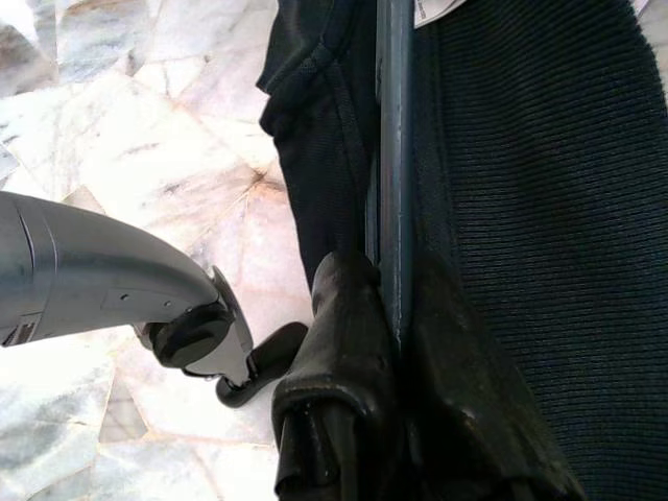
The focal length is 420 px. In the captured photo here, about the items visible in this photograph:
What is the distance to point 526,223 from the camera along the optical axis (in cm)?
10.1

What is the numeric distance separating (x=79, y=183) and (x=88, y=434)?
1.843 ft

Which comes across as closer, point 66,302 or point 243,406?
point 66,302

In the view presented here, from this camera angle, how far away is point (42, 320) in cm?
25.6

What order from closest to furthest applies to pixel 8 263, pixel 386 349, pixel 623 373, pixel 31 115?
pixel 386 349 < pixel 623 373 < pixel 8 263 < pixel 31 115

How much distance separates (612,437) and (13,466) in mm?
978

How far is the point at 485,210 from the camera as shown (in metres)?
0.10

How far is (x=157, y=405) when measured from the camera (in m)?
0.74

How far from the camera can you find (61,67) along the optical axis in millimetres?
1185

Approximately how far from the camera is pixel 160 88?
1070 mm

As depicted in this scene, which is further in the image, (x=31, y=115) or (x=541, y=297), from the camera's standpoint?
(x=31, y=115)

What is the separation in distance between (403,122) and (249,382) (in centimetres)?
67.9

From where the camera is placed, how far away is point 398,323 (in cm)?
6.5

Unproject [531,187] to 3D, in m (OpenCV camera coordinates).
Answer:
(0.048, -0.015, 0.101)

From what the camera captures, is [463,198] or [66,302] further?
[66,302]

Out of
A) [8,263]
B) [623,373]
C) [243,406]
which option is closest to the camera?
[623,373]

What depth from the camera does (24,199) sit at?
0.26 metres

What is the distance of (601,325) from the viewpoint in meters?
0.09

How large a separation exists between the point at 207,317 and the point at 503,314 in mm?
333

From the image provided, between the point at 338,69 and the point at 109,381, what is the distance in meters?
0.84

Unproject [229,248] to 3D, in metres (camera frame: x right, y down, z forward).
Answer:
(-0.207, 0.003, 0.829)

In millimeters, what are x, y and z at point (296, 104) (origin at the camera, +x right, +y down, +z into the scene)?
(-11, -42, 123)

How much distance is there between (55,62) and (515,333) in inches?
58.93
